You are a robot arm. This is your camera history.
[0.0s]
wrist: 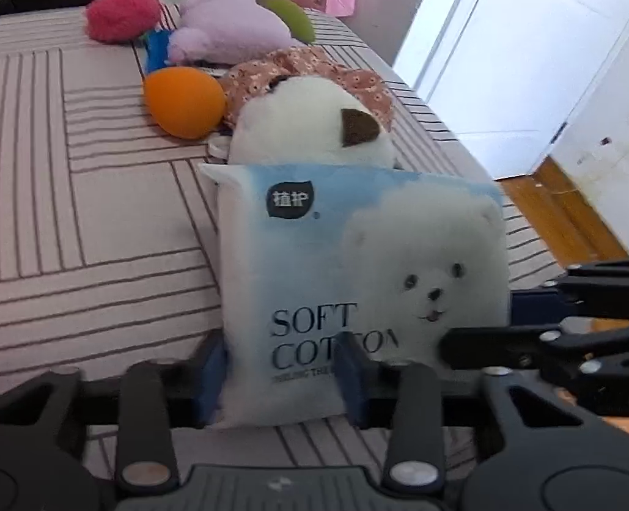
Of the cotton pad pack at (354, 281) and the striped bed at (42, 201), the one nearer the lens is the cotton pad pack.
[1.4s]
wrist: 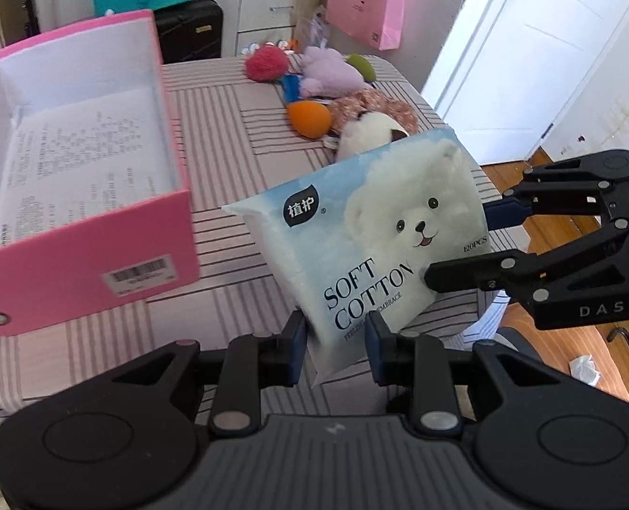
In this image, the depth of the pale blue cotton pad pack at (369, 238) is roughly 168 mm.
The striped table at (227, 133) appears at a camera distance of 360 mm.
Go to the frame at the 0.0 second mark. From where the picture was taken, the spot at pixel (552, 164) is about 1575 mm away.
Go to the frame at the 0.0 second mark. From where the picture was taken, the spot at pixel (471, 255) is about 189 mm away.
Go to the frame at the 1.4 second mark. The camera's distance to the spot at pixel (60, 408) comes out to 54 mm.
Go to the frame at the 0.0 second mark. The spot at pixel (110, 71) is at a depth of 268 mm.
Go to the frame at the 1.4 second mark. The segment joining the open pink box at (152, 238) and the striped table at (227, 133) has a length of 207 mm.
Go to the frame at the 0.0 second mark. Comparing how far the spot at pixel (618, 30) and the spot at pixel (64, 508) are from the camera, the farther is the spot at pixel (618, 30).
